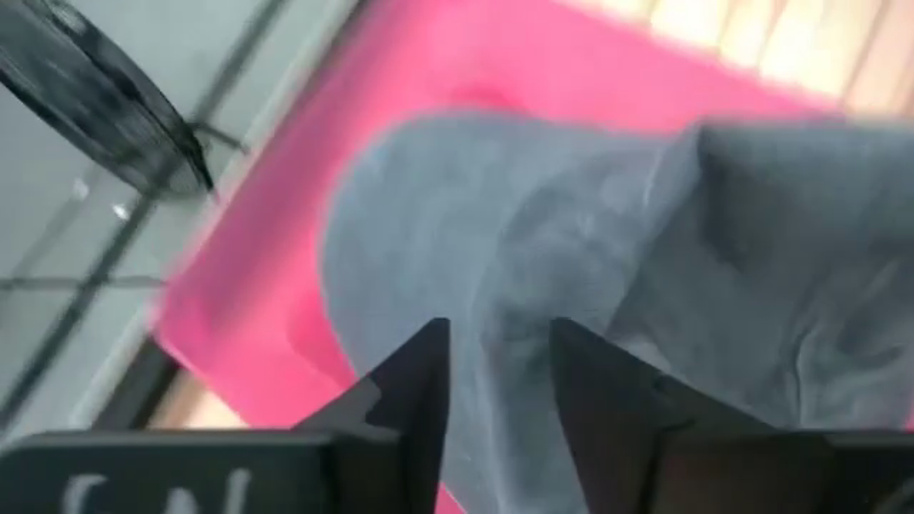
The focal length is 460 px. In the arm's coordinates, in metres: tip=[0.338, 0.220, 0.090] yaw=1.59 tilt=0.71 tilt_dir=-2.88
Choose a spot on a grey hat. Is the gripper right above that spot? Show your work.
Grey hat: at (499, 309)
Where the gripper would land: (503, 341)
Error right in the image ≈ -0.001 m
Error up in the image ≈ 0.008 m
Image right, in the arm's axes = (cos(yaw), sin(yaw)) = (cos(1.59), sin(1.59)) = (-0.019, 1.000)
Image up, in the arm's axes = (-sin(yaw), cos(yaw)) = (-1.000, -0.019)
Move = error right · image right + error up · image up = -0.001 · (-0.019, 1.000) + 0.008 · (-1.000, -0.019) = (-0.008, -0.001) m
New position = tip + move = (0.338, 0.220) + (-0.008, -0.001) = (0.330, 0.219) m
Distance to move = √((-0.008)² + (-0.001)²) = 0.008 m
Lined up (within 0.02 m)? 0.008 < 0.02, so yes
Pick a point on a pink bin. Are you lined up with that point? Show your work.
Pink bin: at (286, 329)
Where the gripper would land: (503, 341)
Error right in the image ≈ -0.116 m
Error up in the image ≈ 0.025 m
Image right, in the arm's axes = (cos(yaw), sin(yaw)) = (cos(1.59), sin(1.59)) = (-0.019, 1.000)
Image up, in the arm's axes = (-sin(yaw), cos(yaw)) = (-1.000, -0.019)
Move = error right · image right + error up · image up = -0.116 · (-0.019, 1.000) + 0.025 · (-1.000, -0.019) = (-0.023, -0.116) m
New position = tip + move = (0.338, 0.220) + (-0.023, -0.116) = (0.315, 0.104) m
Distance to move = √((-0.023)² + (-0.116)²) = 0.118 m
Lined up (within 0.02 m)? 0.118 ≥ 0.02, so no
